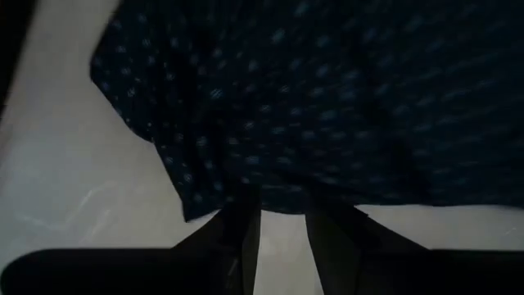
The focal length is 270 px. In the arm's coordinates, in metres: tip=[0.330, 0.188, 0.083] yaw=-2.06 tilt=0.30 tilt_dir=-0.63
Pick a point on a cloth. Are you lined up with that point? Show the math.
Cloth: pixel (348, 98)
Where the gripper would land: (274, 170)
Gap right in the picture ≈ 0.053 m
Gap up in the picture ≈ 0.052 m
Picture right, in the arm's axes = (cos(yaw), sin(yaw)) = (cos(-2.06), sin(-2.06)) = (-0.470, -0.883)
Picture up, in the arm's axes = (-sin(yaw), cos(yaw)) = (0.883, -0.470)
Move = gap right * picture right + gap up * picture up = 0.053 * (-0.470, -0.883) + 0.052 * (0.883, -0.470) = (0.021, -0.071) m
New position = tip + move = (0.330, 0.188) + (0.021, -0.071) = (0.351, 0.117) m
Length of the move = sqrt(0.021^2 + (-0.071)^2) = 0.074 m
Lined up (within 0.02 m)? 0.074 >= 0.02, so no
